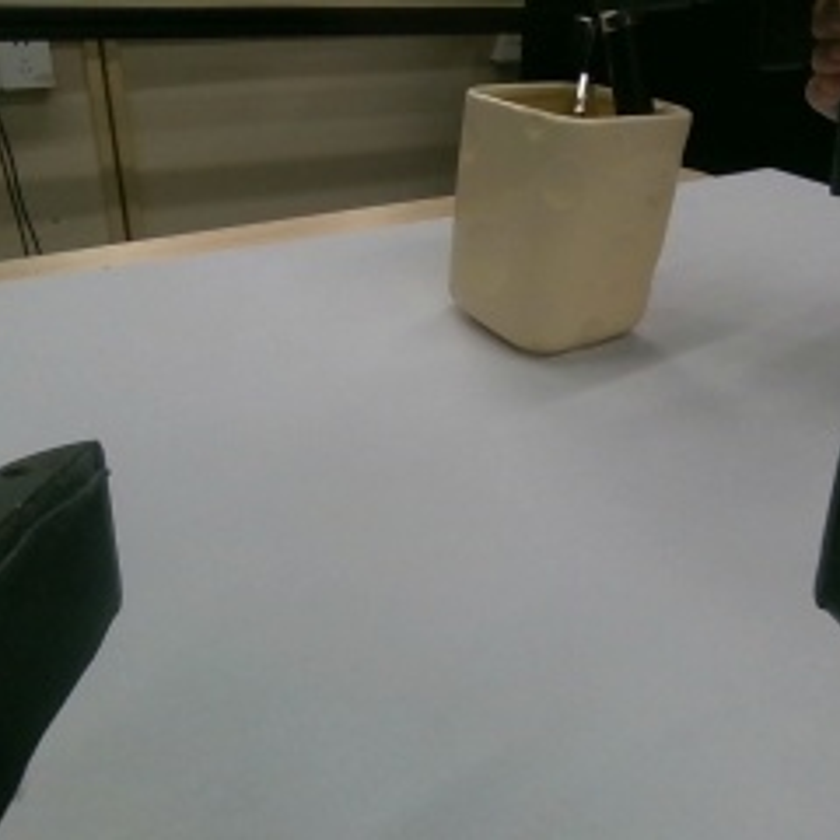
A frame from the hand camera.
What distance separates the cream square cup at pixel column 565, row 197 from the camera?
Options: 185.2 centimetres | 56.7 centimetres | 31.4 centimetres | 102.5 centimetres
31.4 centimetres

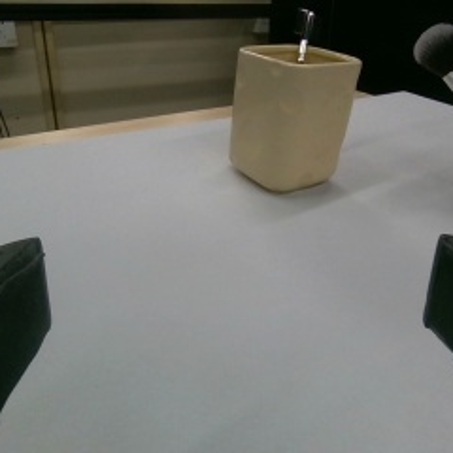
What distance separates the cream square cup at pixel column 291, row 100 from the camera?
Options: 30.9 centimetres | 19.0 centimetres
30.9 centimetres

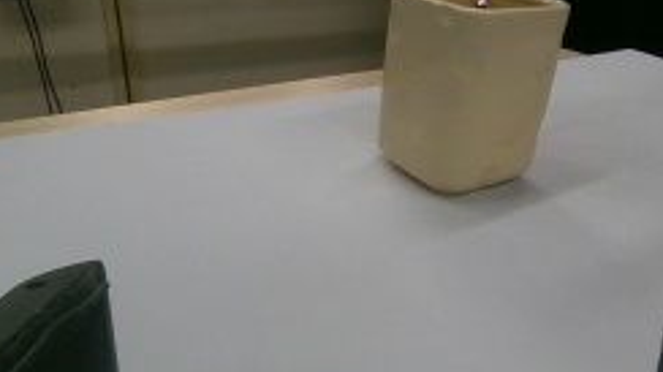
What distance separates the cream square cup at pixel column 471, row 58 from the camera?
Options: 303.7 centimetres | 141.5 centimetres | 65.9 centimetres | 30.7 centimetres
30.7 centimetres

